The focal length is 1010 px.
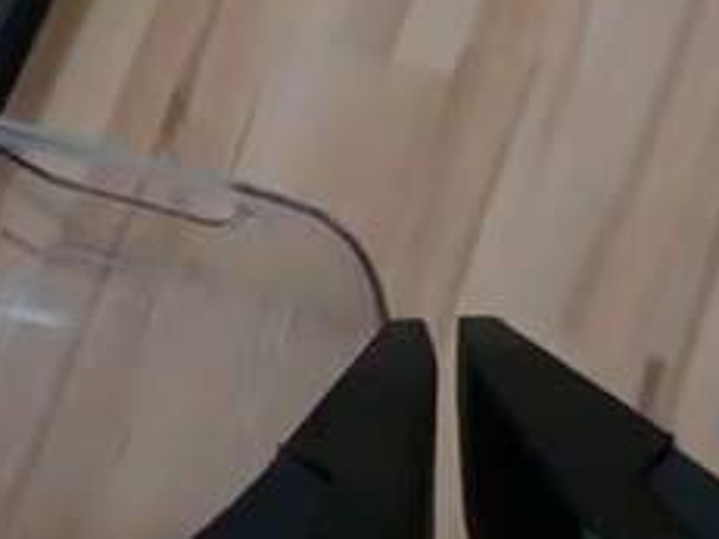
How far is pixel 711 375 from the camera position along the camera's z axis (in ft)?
0.978

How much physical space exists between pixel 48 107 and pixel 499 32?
0.164m

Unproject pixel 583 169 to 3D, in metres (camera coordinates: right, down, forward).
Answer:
(0.070, -0.032, 0.318)

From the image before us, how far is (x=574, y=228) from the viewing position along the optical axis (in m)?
0.315

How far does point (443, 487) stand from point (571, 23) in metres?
0.154

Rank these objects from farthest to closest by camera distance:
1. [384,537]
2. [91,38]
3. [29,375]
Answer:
[91,38] → [29,375] → [384,537]

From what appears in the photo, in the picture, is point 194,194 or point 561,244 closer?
point 561,244

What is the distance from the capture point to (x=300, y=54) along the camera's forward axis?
34.6 centimetres

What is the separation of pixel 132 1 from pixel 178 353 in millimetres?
132

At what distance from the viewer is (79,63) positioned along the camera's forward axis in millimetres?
362

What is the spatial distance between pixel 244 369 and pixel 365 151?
8.1 centimetres

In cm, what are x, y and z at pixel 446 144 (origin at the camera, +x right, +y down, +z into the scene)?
(2.8, -4.1, 32.8)

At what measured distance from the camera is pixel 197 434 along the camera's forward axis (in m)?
0.324

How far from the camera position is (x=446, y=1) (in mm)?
339

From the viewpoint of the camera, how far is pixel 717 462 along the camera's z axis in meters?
0.292

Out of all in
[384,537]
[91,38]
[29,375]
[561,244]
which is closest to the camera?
[384,537]

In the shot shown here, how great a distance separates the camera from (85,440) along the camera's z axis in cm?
33.1

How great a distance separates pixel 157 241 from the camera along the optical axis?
0.341 meters

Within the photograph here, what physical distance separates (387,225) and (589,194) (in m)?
0.065

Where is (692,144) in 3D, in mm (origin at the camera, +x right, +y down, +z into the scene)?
(103, -39, 313)

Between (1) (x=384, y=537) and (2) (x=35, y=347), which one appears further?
(2) (x=35, y=347)

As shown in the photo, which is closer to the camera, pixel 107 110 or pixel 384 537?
pixel 384 537

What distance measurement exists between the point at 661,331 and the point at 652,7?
0.106 meters
